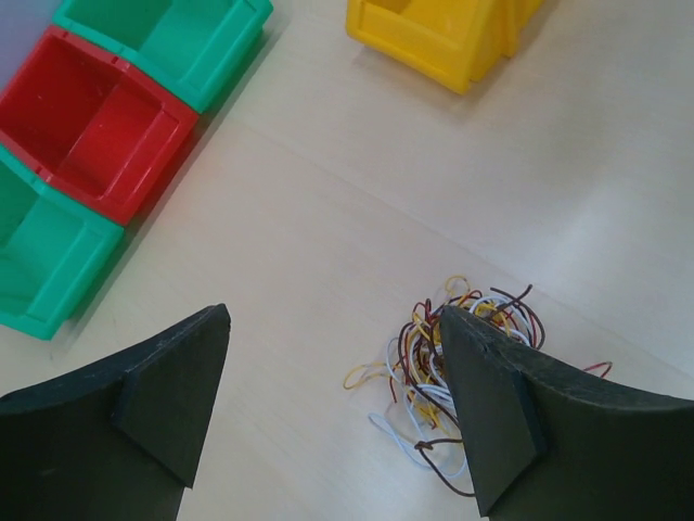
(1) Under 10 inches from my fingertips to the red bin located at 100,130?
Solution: No.
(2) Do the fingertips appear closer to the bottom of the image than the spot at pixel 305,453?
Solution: No.
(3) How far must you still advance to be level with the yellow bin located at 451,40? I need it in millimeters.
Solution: 220
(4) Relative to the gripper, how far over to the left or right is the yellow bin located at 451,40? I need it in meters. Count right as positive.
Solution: +0.076
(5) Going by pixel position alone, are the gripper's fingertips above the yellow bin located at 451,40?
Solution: No.
